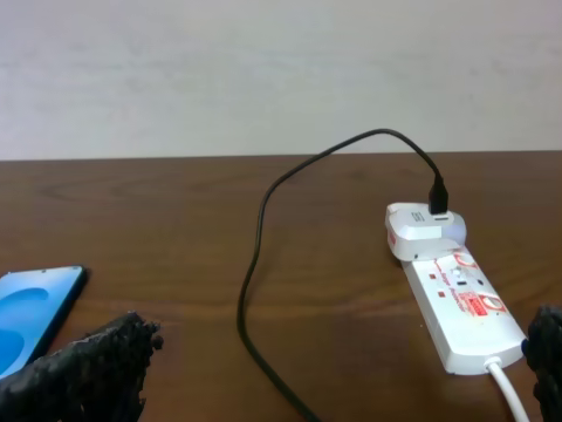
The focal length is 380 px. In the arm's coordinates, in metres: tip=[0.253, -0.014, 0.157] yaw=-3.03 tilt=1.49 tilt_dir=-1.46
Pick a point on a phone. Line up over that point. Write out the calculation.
Phone: pixel (18, 322)
Where the gripper would land: below the picture
Offset right in the picture ≈ -0.249 m
Offset up in the picture ≈ 0.150 m
Picture right, in the arm's axes = (cos(yaw), sin(yaw)) = (cos(-3.03), sin(-3.03)) = (-0.994, -0.111)
Picture up, in the arm's axes = (-sin(yaw), cos(yaw)) = (0.111, -0.994)
Move = offset right · picture right + offset up · picture up = -0.249 · (-0.994, -0.111) + 0.150 · (0.111, -0.994) = (0.264, -0.121) m
New position = tip + move = (0.253, -0.014) + (0.264, -0.121) = (0.517, -0.135) m
Distance to move = √(0.264² + (-0.121)²) = 0.290 m
Lined up before moving (within 0.02 m)? 0.290 ≥ 0.02, so no
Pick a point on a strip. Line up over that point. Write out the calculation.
Strip: pixel (463, 307)
Where the gripper would land: below the picture
Offset right in the picture ≈ 0.105 m
Offset up in the picture ≈ 0.161 m
Picture right, in the arm's axes = (cos(yaw), sin(yaw)) = (cos(-3.03), sin(-3.03)) = (-0.994, -0.111)
Picture up, in the arm's axes = (-sin(yaw), cos(yaw)) = (0.111, -0.994)
Move = offset right · picture right + offset up · picture up = 0.105 · (-0.994, -0.111) + 0.161 · (0.111, -0.994) = (-0.086, -0.172) m
New position = tip + move = (0.253, -0.014) + (-0.086, -0.172) = (0.167, -0.186) m
Distance to move = √((-0.086)² + (-0.172)²) = 0.192 m
Lined up before moving (within 0.02 m)? 0.192 ≥ 0.02, so no
